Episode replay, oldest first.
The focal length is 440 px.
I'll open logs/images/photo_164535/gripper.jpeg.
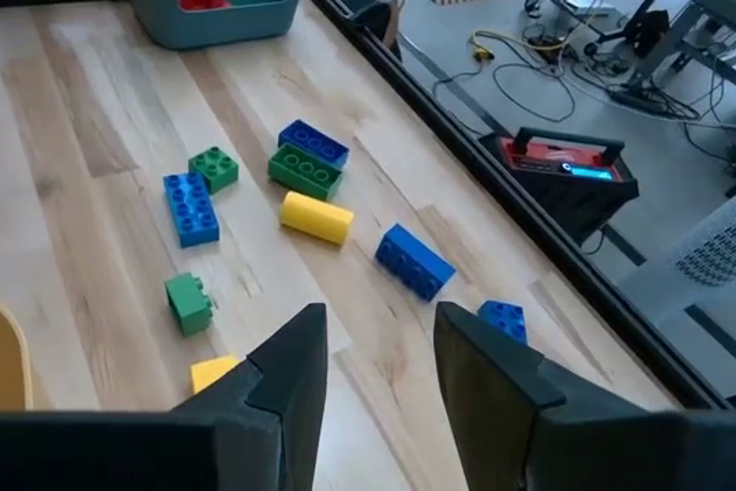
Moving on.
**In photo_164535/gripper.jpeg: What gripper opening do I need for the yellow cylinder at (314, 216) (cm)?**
3.1 cm

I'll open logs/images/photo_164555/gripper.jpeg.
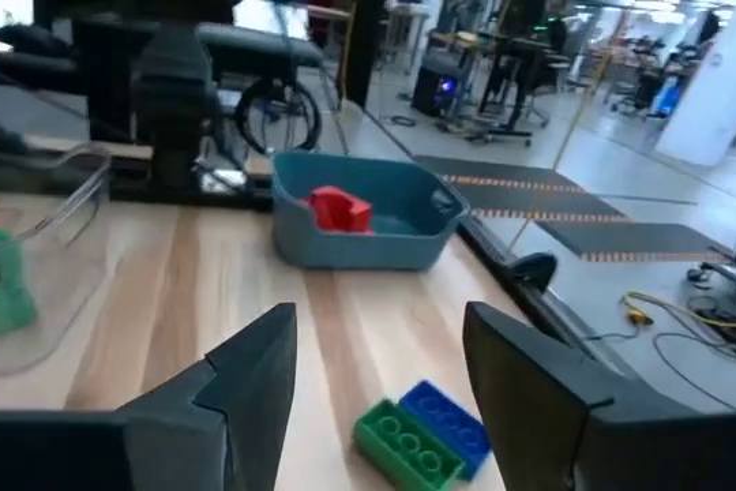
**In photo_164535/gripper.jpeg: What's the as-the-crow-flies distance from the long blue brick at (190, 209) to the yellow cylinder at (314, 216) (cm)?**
10.3 cm

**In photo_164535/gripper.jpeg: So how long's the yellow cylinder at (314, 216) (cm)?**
6.2 cm

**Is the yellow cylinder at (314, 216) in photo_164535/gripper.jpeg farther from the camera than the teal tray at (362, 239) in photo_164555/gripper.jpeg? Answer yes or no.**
No

